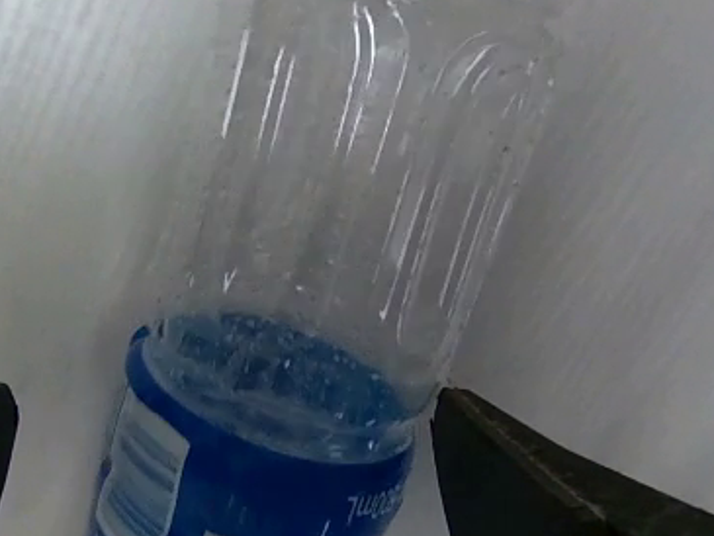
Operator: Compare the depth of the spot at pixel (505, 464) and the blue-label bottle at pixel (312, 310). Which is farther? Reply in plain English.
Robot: The farther one is the blue-label bottle at pixel (312, 310).
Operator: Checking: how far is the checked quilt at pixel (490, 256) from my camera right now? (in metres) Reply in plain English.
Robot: This photo doesn't show any checked quilt.
